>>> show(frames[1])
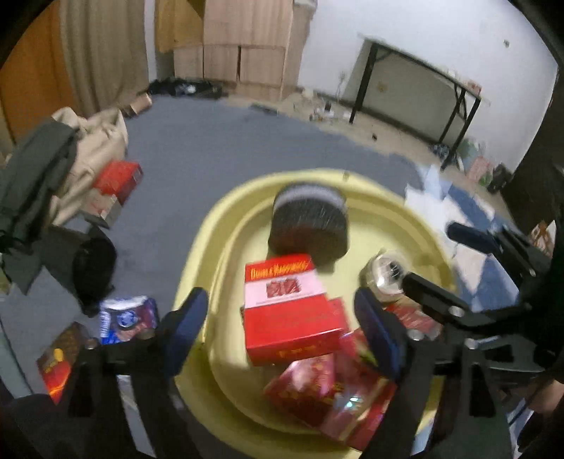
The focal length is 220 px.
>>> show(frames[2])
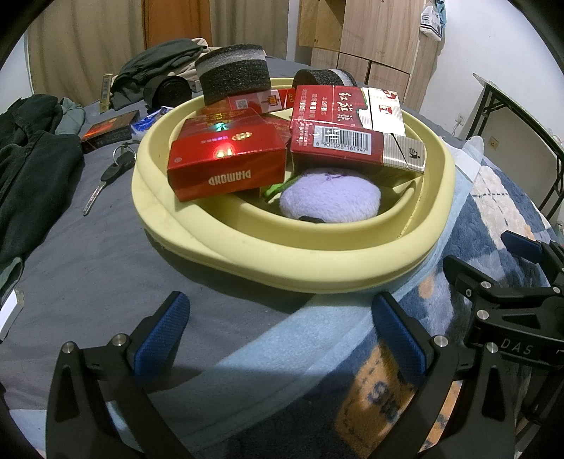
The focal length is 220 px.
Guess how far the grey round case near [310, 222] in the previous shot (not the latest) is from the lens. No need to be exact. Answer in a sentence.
The distance from the camera to the grey round case near [310, 222] in the previous shot (not the latest) comes out to 159 millimeters.
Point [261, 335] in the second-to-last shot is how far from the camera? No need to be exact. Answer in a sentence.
The distance between the lens and point [261, 335] in the second-to-last shot is 111 millimeters.
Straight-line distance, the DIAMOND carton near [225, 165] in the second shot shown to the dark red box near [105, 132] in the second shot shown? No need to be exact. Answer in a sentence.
Taking depth into account, the DIAMOND carton near [225, 165] in the second shot shown and the dark red box near [105, 132] in the second shot shown are 253 millimeters apart.
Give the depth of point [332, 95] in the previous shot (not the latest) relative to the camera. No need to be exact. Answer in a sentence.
The z-distance from the camera to point [332, 95] in the previous shot (not the latest) is 1619 millimeters.
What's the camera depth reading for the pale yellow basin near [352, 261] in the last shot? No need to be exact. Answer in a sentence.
The range from the camera to the pale yellow basin near [352, 261] in the last shot is 74 millimeters.
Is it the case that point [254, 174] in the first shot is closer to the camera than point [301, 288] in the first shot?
No
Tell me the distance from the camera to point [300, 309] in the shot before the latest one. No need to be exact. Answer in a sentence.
The depth of point [300, 309] in the shot before the latest one is 126 millimeters.
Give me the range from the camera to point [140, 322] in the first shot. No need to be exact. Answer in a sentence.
Point [140, 322] in the first shot lies at roughly 140 millimeters from the camera.
